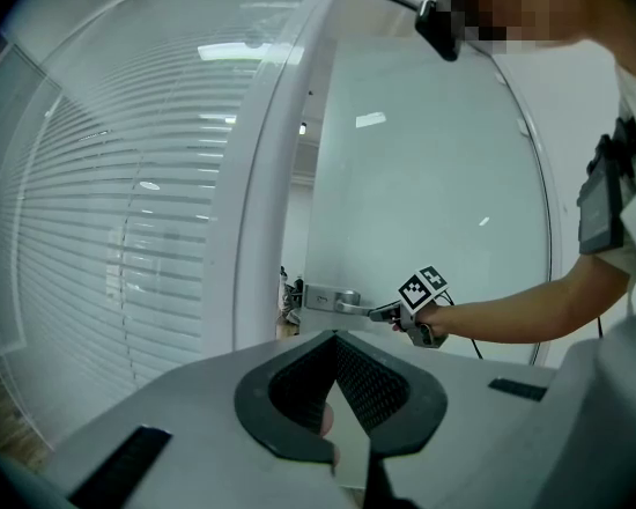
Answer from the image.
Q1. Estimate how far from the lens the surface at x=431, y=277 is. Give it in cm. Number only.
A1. 31

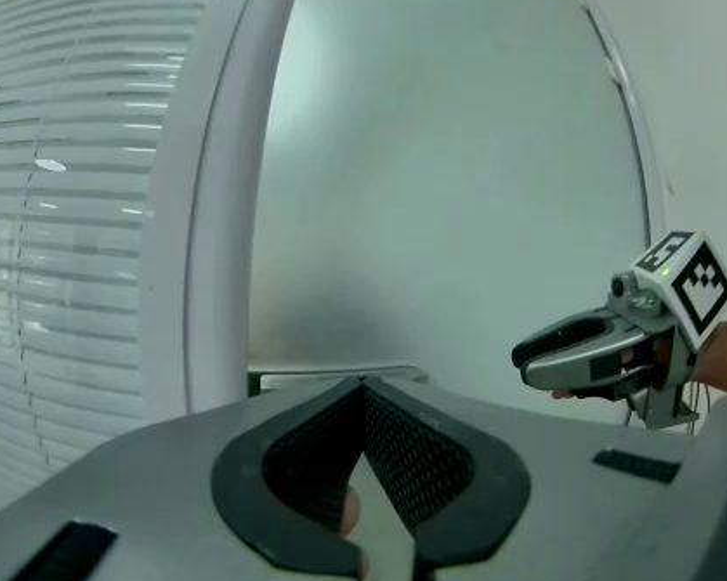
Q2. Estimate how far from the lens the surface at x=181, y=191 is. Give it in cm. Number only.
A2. 15

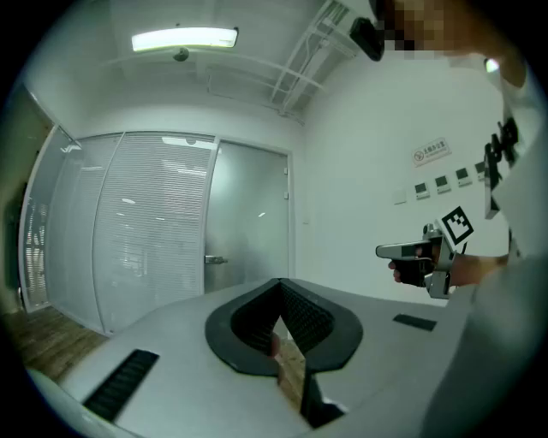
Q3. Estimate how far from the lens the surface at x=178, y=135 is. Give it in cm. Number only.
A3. 107

